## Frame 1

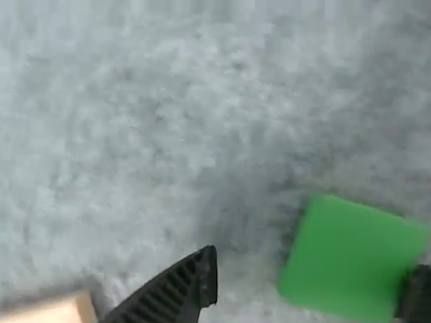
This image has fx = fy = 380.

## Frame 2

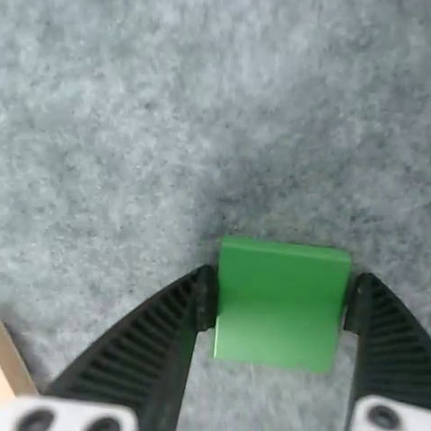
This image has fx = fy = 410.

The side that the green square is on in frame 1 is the right.
